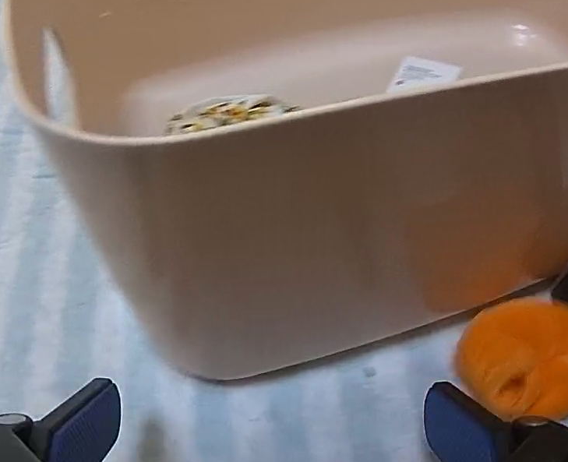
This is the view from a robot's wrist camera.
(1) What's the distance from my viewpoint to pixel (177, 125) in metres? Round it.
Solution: Around 0.27 m
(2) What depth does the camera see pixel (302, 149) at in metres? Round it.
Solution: Around 0.11 m
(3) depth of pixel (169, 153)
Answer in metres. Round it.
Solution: Around 0.10 m
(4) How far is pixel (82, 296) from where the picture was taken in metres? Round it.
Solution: Around 0.21 m
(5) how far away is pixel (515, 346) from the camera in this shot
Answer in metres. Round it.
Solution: Around 0.16 m
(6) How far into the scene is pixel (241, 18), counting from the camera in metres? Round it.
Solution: Around 0.29 m
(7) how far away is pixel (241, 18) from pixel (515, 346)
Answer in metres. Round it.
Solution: Around 0.21 m
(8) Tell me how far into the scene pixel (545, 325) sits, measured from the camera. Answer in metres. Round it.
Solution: Around 0.17 m
